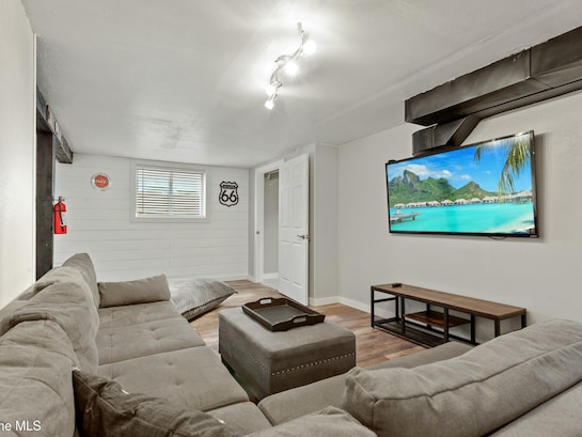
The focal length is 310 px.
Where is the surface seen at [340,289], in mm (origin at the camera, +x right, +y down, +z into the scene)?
(697, 1019, 4502)

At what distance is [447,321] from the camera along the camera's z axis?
109 inches

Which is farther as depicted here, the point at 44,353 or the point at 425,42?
the point at 425,42

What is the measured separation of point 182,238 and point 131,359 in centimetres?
424

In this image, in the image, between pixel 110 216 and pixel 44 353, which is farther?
pixel 110 216

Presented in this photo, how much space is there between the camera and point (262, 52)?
81.3 inches

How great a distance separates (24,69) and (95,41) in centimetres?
48

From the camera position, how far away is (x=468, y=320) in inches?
116

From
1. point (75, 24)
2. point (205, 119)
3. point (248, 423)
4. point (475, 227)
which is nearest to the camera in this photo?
point (248, 423)

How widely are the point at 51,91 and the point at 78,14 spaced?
4.27ft

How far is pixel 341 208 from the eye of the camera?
178 inches

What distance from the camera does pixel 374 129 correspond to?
3809 mm

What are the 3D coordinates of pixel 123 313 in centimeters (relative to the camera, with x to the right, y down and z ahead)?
(-135, 76, 238)

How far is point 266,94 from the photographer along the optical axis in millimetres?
2796

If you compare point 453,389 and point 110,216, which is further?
point 110,216

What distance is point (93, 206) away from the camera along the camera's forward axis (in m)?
4.91

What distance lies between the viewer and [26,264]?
1684 mm

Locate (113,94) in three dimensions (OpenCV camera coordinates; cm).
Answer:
(-160, -111, 267)

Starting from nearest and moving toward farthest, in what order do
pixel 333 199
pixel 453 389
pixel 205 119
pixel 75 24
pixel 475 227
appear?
pixel 453 389, pixel 75 24, pixel 475 227, pixel 205 119, pixel 333 199

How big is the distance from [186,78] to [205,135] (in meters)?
1.58

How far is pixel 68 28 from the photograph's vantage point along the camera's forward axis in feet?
5.72

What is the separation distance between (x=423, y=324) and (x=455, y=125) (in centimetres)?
203

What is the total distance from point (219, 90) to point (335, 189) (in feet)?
7.88
